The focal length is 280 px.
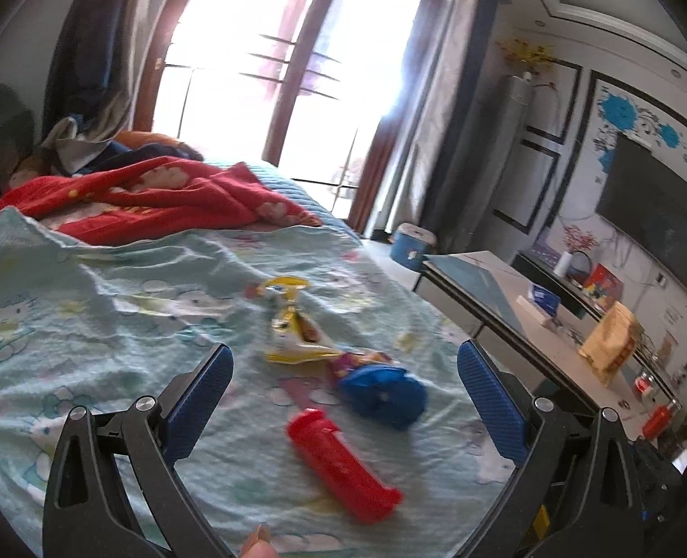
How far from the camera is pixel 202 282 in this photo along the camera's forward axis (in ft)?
0.95

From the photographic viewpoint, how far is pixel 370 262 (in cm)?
44.5

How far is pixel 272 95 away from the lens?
1.31m

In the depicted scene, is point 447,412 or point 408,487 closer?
point 408,487

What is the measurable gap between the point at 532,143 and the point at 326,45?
6.209 feet

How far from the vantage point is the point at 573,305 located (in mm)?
1457

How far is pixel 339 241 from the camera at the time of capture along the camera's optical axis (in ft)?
1.59

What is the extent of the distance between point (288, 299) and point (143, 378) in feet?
0.54

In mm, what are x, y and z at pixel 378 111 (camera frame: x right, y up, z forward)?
(254, 1214, 1741)

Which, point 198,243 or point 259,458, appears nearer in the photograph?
point 259,458

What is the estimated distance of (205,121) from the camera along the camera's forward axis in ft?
3.94

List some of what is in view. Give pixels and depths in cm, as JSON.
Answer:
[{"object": "blue bin", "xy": [409, 246], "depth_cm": 184.8}, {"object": "red plastic tube", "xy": [342, 469], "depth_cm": 15.0}, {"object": "yellow-white snack wrapper", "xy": [293, 334], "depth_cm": 24.3}, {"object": "crumpled blue wad", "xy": [385, 397], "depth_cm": 21.0}, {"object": "red blanket", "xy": [162, 197], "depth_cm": 35.8}, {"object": "low table", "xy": [519, 331], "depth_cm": 73.3}]

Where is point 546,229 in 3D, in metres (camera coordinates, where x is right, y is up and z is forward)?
(1.742, 0.411, 1.888)

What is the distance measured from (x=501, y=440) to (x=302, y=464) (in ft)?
0.50

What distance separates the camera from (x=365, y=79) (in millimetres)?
1535

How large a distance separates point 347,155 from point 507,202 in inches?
59.36

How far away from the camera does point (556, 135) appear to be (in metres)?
1.63
